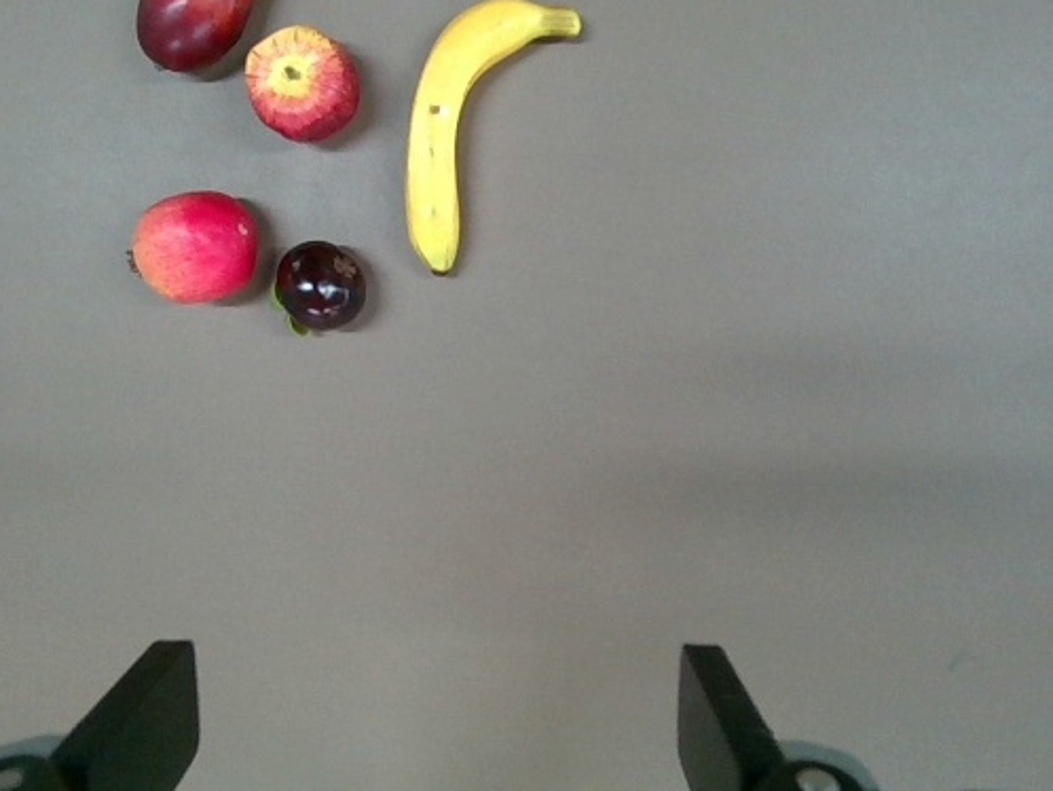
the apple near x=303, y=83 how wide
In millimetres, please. 69 mm
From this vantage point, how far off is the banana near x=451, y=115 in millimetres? 529 mm
